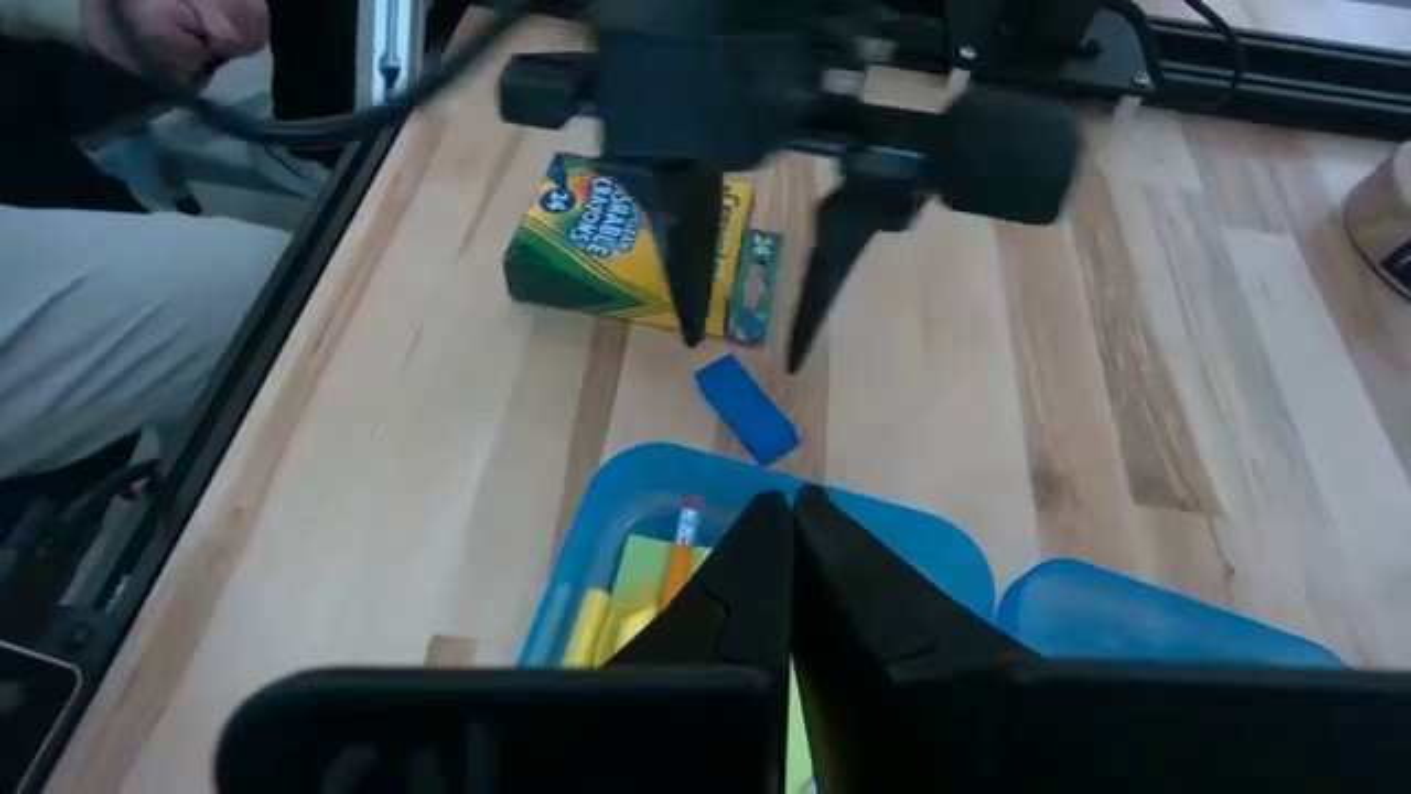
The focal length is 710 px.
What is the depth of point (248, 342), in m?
0.30
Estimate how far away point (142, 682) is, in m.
0.23
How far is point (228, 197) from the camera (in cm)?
100.3
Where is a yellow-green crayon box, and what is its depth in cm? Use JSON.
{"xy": [580, 256], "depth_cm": 30.5}
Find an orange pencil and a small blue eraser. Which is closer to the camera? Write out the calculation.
Orange pencil: pixel (673, 561), depth: about 25.4 cm
Small blue eraser: pixel (737, 398), depth: about 30.5 cm
Depths: 25.4 < 30.5
Closer to the camera: orange pencil
